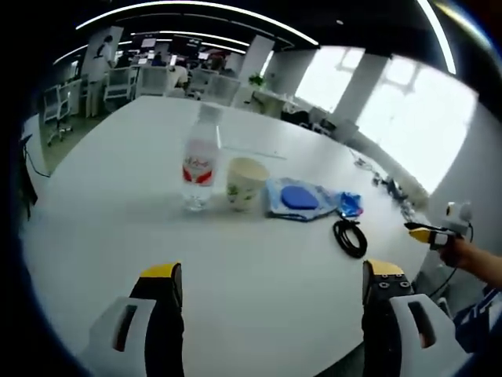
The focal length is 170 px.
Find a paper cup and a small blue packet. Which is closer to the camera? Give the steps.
Paper cup: at (246, 183), depth ≈ 27.2 cm
Small blue packet: at (350, 204), depth ≈ 49.1 cm
Compare the depths: 27.2 < 49.1
Closer: paper cup
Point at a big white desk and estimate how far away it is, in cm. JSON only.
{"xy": [259, 283], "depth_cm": 22.0}
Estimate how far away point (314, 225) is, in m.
0.365
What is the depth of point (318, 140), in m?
1.069
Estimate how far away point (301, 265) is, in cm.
27.0
